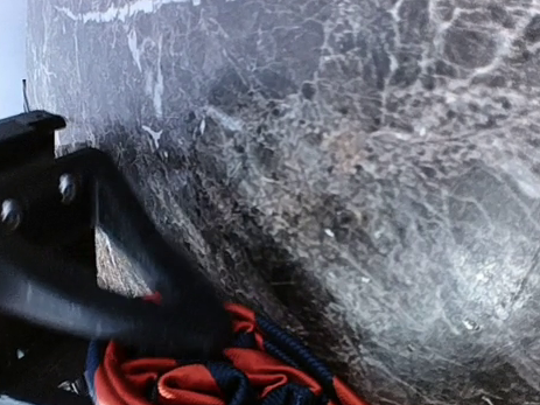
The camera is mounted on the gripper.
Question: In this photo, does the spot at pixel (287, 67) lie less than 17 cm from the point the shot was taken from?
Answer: yes

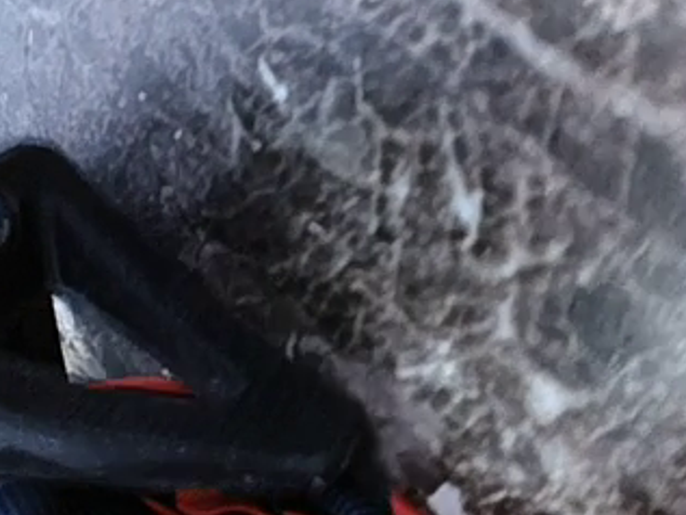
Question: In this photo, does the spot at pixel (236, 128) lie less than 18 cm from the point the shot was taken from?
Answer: yes

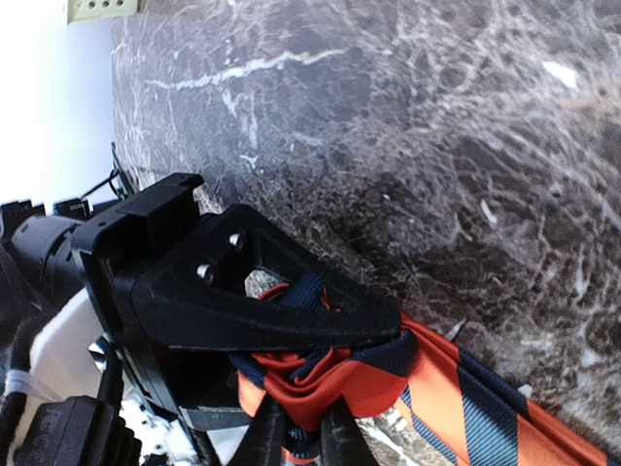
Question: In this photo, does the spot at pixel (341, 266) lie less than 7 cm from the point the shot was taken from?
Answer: no

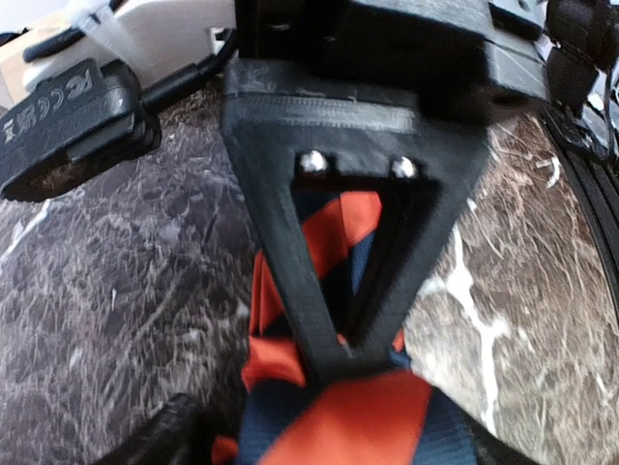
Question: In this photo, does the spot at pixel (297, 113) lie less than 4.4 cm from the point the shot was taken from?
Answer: no

